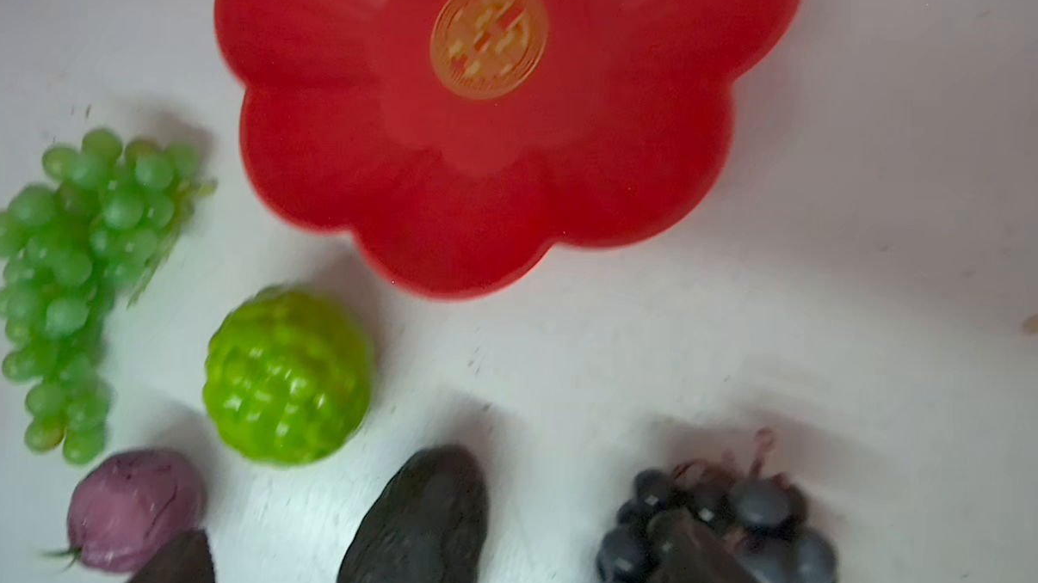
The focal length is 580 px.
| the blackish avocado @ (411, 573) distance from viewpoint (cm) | 22.5 |
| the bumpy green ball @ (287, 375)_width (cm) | 7.2 |
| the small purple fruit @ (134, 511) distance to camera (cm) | 26.9 |
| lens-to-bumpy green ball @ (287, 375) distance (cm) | 24.3 |
